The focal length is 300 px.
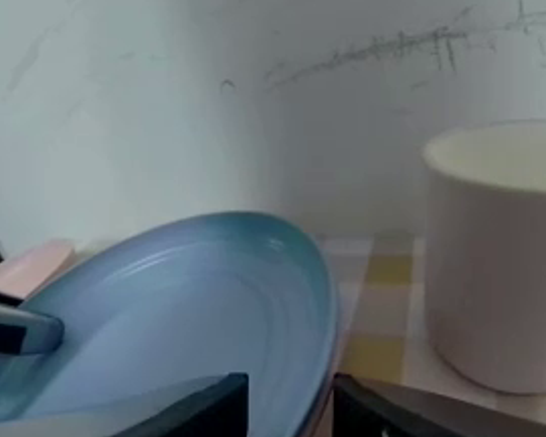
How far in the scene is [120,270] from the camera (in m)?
0.210

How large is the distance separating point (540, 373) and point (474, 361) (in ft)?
0.082

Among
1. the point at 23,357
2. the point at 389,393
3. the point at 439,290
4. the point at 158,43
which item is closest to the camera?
the point at 389,393

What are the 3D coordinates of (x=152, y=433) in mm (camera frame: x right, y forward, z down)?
(-29, 61, 51)

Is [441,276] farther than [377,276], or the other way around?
[377,276]

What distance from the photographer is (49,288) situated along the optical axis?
0.657 feet

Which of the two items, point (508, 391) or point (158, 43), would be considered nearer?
point (508, 391)

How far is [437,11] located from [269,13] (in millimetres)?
106

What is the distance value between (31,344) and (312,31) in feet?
0.929

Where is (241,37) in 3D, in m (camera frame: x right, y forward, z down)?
(-0.023, 0.201, -0.130)

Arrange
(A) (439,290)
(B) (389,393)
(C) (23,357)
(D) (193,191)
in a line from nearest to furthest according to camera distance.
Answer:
(B) (389,393) < (A) (439,290) < (C) (23,357) < (D) (193,191)

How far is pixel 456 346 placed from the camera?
10.3 centimetres

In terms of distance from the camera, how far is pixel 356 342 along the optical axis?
0.471ft

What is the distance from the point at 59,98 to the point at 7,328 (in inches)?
11.65

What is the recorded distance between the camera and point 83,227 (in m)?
0.436

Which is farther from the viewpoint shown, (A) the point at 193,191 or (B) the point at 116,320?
(A) the point at 193,191

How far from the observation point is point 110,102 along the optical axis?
0.950 ft

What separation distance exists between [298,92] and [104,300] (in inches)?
7.92

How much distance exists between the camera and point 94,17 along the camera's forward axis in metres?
0.249

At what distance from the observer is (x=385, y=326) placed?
14.7cm

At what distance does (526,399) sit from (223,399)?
0.114 meters

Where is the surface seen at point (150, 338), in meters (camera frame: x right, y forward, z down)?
(-0.074, 0.169, 0.072)

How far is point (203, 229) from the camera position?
19.4cm
